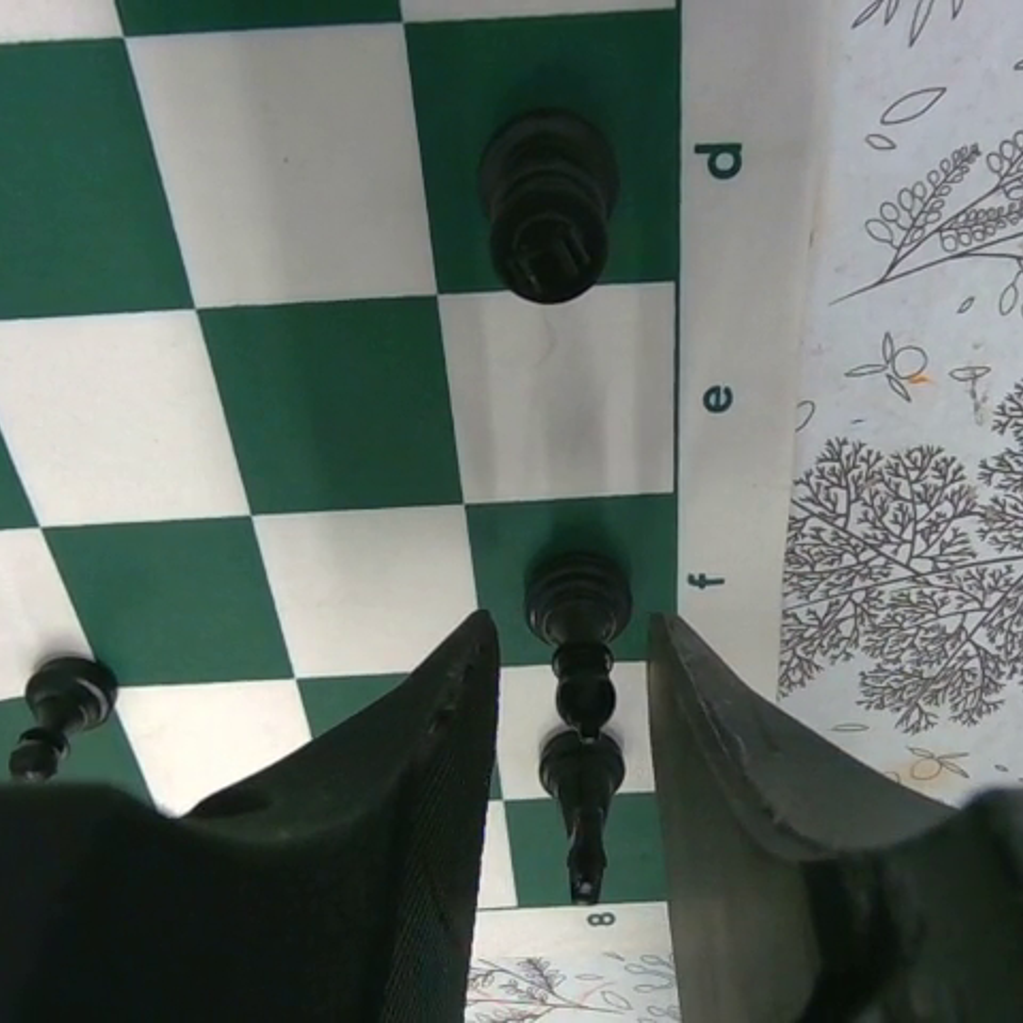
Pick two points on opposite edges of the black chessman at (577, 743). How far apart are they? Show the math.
Actual size ≈ 6.5 cm
Edge pixels: (577, 555), (577, 902)
Size in pixels = 902 - 555 = 347 px
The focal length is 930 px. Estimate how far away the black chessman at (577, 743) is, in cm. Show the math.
Depth = focal length × actual size / size in pixels = 930 × 6.5 / 347 = 17.4 cm
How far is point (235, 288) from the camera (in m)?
0.138
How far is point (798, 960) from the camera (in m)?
0.055
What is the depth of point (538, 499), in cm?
16.0
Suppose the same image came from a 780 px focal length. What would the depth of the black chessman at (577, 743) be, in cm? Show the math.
Depth = focal length × actual size / size in pixels = 780 × 6.5 / 347 = 14.6 cm
